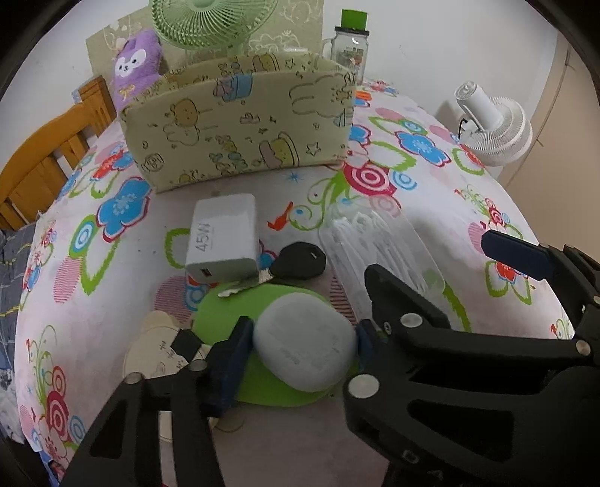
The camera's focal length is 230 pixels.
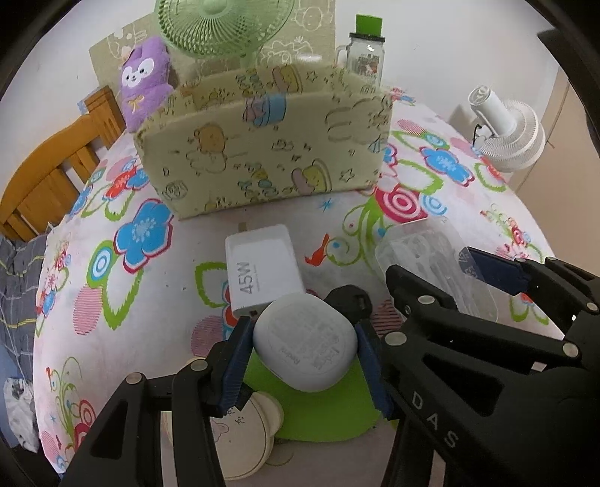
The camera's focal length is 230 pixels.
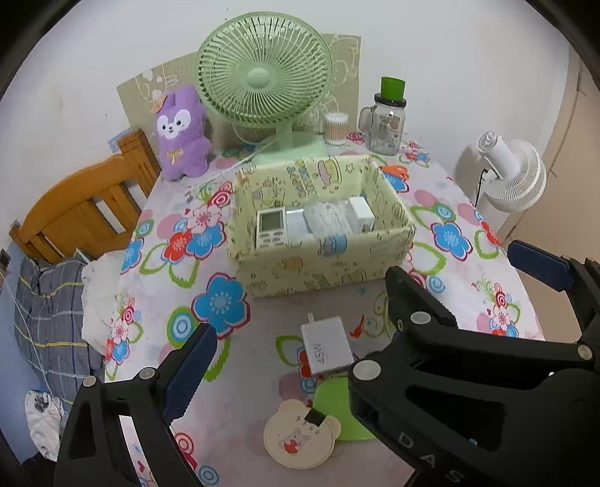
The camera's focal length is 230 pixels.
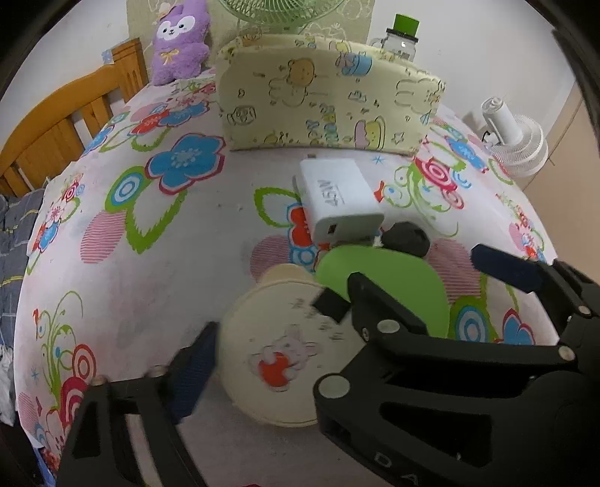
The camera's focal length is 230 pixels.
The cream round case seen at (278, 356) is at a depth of 10.0 cm.
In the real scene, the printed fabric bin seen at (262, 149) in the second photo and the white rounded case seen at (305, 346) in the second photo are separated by 13.3 cm, point to point.
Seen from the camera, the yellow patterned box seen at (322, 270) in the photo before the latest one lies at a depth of 24.7 cm.
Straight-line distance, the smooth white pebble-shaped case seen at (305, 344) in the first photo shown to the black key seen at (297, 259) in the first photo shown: 6.4 cm.
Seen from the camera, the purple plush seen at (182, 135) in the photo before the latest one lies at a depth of 39.3 cm.
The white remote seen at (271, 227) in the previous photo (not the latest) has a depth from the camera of 32.5 cm.
